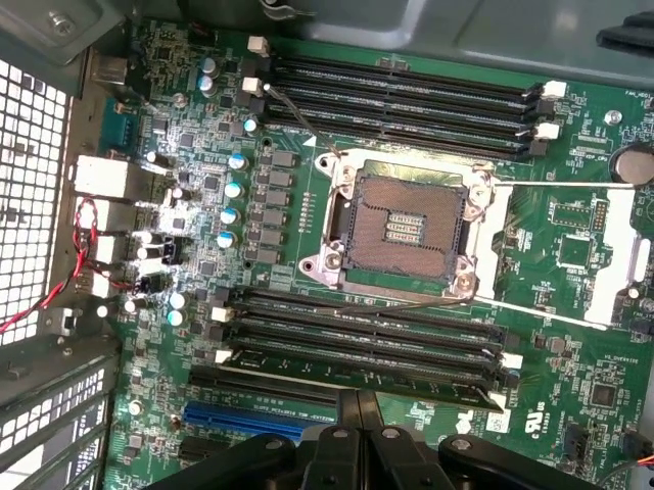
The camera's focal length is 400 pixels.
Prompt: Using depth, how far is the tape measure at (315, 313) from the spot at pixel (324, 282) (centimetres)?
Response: no tape measure in view

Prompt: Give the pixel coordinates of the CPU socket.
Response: (401, 226)

